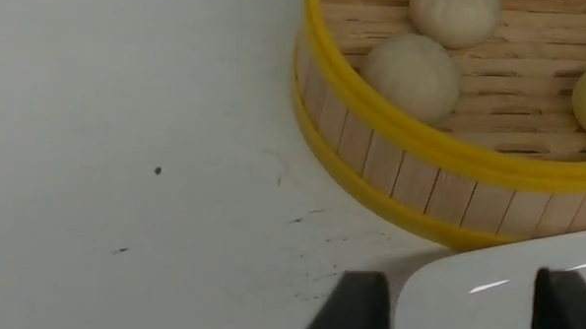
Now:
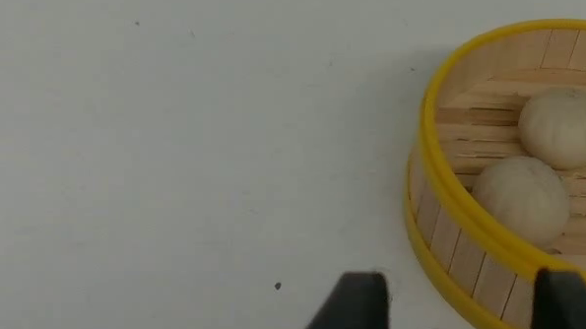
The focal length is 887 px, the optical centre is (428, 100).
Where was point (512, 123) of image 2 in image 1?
[403, 3]
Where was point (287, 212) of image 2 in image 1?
[166, 97]
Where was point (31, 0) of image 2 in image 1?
out of view
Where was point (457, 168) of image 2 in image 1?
[345, 49]
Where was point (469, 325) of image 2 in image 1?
[359, 205]
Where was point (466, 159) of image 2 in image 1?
[355, 39]
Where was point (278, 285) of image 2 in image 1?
[157, 170]
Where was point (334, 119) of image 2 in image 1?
[217, 1]
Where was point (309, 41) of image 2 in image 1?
out of view
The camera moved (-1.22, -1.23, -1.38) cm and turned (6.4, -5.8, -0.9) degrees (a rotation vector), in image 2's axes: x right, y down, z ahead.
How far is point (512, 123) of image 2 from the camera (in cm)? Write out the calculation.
In image 1: (403, 3)
Lens distortion: small
Corrected for the turn = (403, 3) rotated by (-6.4, 5.8, 0.9) degrees = (494, 103)
Parallax in y = 103 - 123 = -20 px
Pixels from centre = 103 - 100 = 3 px
Depth = (focal length * move down - pixels from centre * move ahead) / parallax = (887 * (-1.23) - 3 * (-1.38)) / (-20) = (-1091.01 - (-4.14)) / (-20) = -1086.87 / (-20) = 54.3 cm
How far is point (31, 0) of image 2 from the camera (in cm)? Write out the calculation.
In image 1: out of view, so can't triangulate
Depth by eye ≈ 60.8 cm
